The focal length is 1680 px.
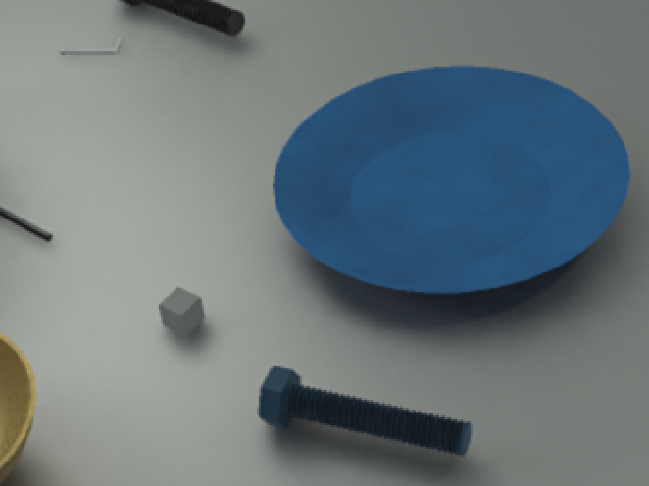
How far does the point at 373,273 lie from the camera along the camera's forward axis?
40.27 inches

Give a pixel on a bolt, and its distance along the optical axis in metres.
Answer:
(357, 414), 0.936 metres

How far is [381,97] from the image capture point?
3.782ft

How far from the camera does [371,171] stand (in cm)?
111.8

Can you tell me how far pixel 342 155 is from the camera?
112.4cm

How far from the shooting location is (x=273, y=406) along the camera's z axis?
0.942m

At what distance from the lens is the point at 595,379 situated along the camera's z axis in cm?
96.9

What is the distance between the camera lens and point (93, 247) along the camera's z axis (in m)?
1.092

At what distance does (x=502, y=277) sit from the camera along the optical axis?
1009 mm
